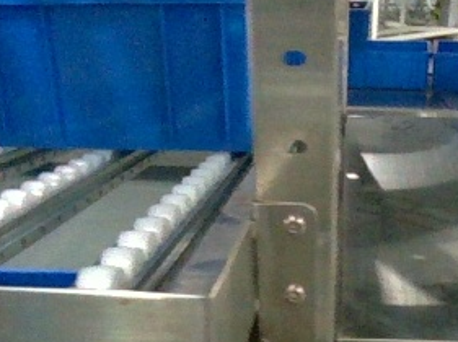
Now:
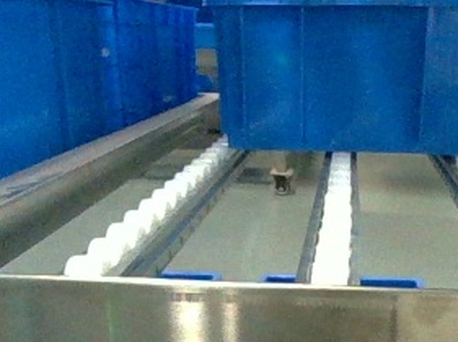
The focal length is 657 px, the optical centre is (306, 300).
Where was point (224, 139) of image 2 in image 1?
[5, 137]
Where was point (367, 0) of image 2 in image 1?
out of view
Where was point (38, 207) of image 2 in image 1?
out of view
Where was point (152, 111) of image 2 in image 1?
out of view
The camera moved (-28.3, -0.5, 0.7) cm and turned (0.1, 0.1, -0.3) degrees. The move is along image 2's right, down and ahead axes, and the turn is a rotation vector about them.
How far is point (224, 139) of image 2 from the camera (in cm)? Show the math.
Same point in image 1: (5, 137)
Lens distortion: small
With the camera's turn undone = (5, 137) rotated by (-0.1, -0.1, 0.3) degrees = (5, 137)
Shift in x = 5 - 224 = -219 px
Pixels from centre = 5 - 306 = -301 px
Depth = (focal length × move right - pixels from centre × move ahead) / shift = (657 × (-28.3) - (-301) × 0.7) / (-219) = (-18593.1 - (-210.7)) / (-219) = -18382.4 / (-219) = 83.9 cm
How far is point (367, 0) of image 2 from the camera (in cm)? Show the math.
Same point in image 1: out of view, so can't triangulate
Depth ≈ 68.3 cm
